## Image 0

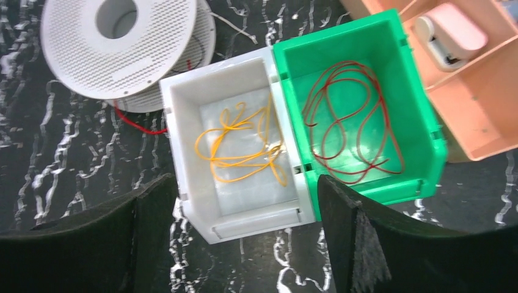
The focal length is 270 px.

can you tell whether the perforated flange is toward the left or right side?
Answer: left
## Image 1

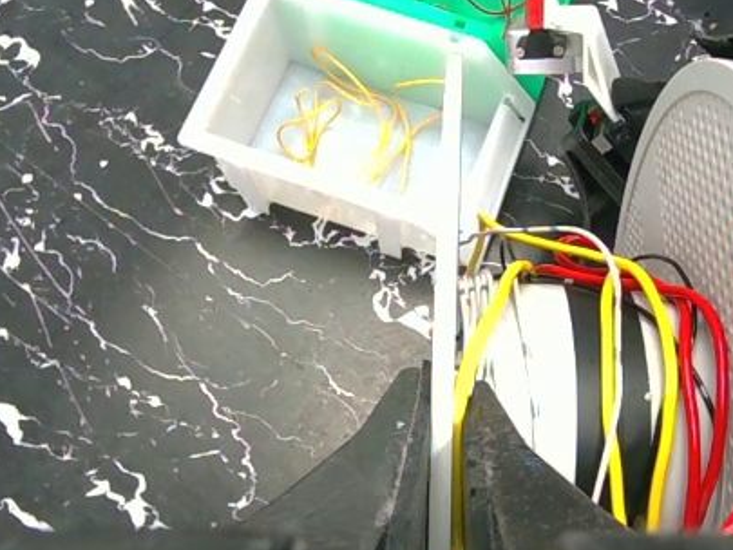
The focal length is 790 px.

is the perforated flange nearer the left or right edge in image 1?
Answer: right
